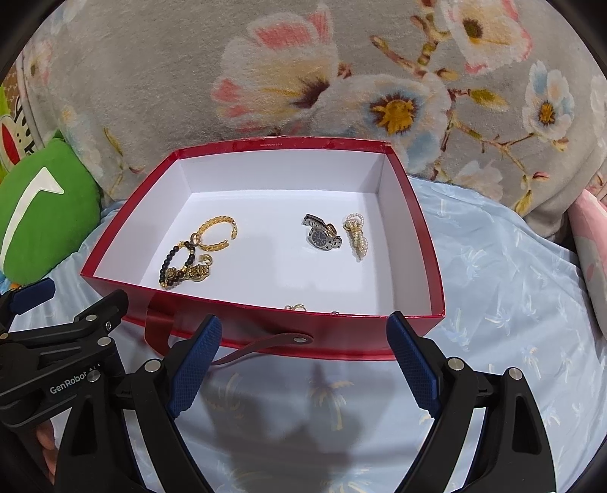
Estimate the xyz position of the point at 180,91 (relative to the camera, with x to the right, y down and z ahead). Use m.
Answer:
(-0.182, -0.238, 0.246)

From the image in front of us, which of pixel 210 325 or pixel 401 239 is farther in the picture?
pixel 401 239

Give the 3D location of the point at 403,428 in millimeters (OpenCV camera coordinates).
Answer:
(86, 152, 151)

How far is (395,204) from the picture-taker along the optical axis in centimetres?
25.6

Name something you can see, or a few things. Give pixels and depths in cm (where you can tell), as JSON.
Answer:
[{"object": "grey flowered blanket", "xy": [304, 76], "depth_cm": 24.1}, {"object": "green cushion", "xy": [34, 209]}, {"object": "black bead bracelet", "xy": [169, 262]}, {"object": "gold watch band", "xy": [194, 272]}, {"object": "silver watch", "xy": [321, 237], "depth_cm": 28.1}, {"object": "gold bangle", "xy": [217, 233]}]

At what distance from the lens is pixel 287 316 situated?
5.62 inches

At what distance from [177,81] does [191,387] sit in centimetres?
36.7

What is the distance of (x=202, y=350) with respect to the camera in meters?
0.084

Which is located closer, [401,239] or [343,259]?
[401,239]

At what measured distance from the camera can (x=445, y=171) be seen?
0.346 meters

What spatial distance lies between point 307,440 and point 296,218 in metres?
0.263

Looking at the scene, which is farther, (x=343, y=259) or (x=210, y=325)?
(x=343, y=259)

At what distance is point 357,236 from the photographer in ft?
0.905

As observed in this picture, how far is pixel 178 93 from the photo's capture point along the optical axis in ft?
0.810

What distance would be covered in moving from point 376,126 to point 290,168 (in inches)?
5.60

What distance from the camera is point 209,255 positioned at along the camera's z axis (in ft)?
0.905

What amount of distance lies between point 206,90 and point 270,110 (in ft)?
0.330

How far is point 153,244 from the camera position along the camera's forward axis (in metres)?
0.283
